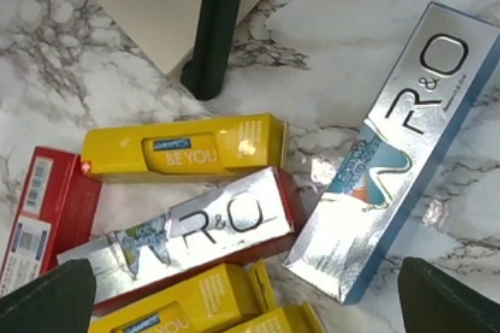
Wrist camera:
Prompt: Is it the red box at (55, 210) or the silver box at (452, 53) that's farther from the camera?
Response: the red box

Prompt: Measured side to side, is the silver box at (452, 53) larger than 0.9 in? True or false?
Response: true

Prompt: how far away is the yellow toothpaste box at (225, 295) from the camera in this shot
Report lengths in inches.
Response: ~14.5 in

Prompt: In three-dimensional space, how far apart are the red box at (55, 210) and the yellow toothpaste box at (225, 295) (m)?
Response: ~0.158 m

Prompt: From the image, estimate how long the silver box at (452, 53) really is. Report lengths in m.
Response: ~0.182 m

